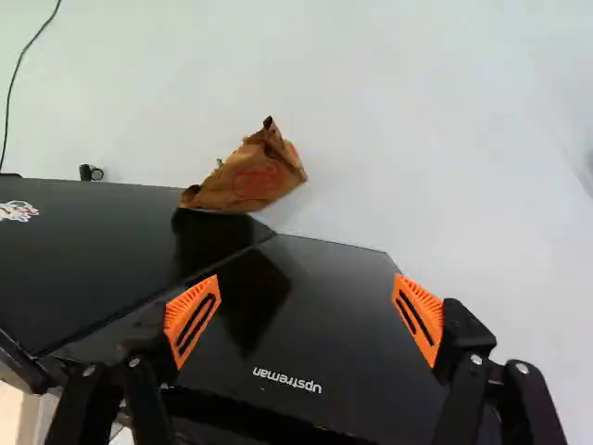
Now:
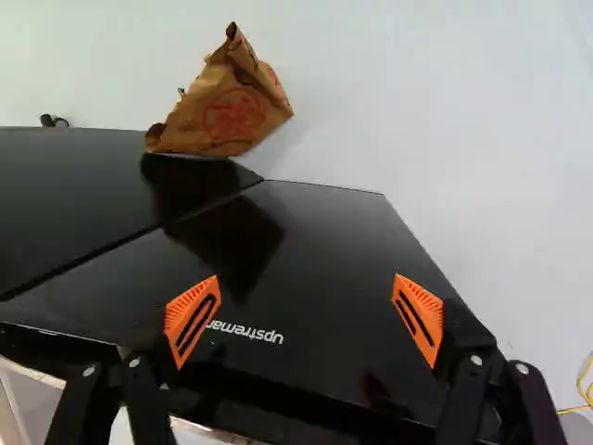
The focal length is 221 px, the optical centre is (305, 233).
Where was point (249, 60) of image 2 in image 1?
[278, 143]
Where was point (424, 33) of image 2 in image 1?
[418, 126]
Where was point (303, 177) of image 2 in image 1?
[312, 233]
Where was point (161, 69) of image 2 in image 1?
[198, 137]
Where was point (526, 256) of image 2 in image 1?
[527, 319]
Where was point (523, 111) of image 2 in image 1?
[507, 188]
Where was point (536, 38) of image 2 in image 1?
[513, 131]
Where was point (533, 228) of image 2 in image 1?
[530, 292]
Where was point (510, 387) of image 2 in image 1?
on the gripper
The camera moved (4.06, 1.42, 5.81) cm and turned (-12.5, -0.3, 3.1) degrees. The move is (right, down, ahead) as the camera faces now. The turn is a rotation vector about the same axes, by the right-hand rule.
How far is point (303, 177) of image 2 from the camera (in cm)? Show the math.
Match in image 1: (312, 233)
Lens distortion: small
Without the rotation = (312, 233) rotated by (12.5, 0.3, -3.1) degrees = (312, 184)
Parallax in x = 312 - 303 = 9 px, too small to triangulate
Estimated depth ≈ 88.4 cm
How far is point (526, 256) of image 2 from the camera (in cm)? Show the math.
Match in image 1: (527, 319)
Lens distortion: small
Without the rotation = (527, 319) rotated by (12.5, 0.3, -3.1) degrees = (521, 256)
Parallax in x = 521 - 526 = -5 px, too small to triangulate
Estimated depth ≈ 85.0 cm
